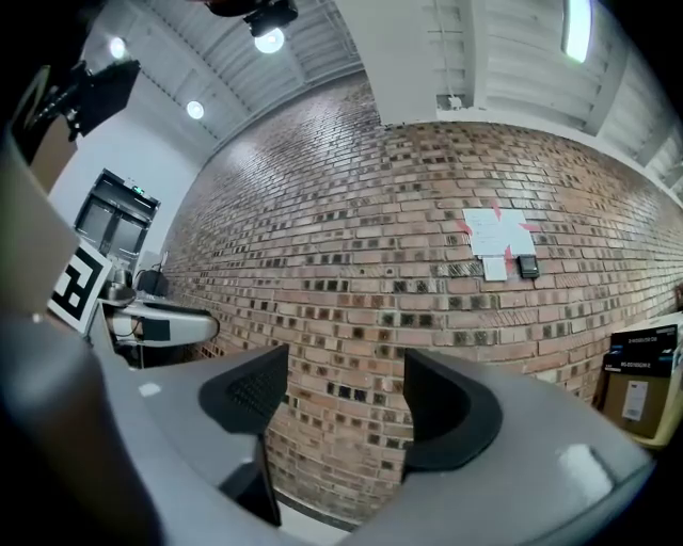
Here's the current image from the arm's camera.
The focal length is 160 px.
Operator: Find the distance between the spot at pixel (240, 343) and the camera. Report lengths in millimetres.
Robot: About 801 millimetres
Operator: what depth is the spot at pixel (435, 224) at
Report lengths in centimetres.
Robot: About 59.4 centimetres
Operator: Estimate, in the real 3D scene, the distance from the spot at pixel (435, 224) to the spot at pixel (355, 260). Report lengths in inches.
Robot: About 14.5 inches
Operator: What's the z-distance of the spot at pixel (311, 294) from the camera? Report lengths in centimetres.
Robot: About 71.6 centimetres
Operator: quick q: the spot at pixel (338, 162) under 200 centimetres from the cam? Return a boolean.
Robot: True
